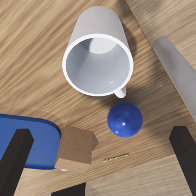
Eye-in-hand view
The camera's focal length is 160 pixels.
How far into the scene is the box seen at (74, 150), counting from the camera, in cm? Roughly is fine. Answer in JSON.
Answer: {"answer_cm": 33}
How far into the scene is the ball seen at (125, 119), counting from the camera, in cm? Roughly is fine. Answer in JSON.
Answer: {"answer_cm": 27}
How far into the scene is the point at (95, 112), counting from the camera, in cm? Roughly is fine. Answer in JSON.
Answer: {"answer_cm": 33}
How far into the scene is the tray seen at (40, 135), counting from the camera, in cm? Roughly is fine. Answer in JSON.
Answer: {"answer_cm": 39}
How far into the scene is the point at (195, 136), counting from the camera, in cm? Roughly is fine. Answer in JSON.
Answer: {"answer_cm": 39}
How far into the scene is the mug seen at (98, 55), counting from the camera, in cm? Roughly is fine. Answer in JSON.
Answer: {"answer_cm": 24}
From where this photo was taken, how far away is the point at (41, 38), in cm? Roughly is fine. Answer in JSON.
Answer: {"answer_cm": 23}
The point at (14, 43) or the point at (53, 87), farther from camera? Answer in JSON.
Answer: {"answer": "point at (53, 87)"}
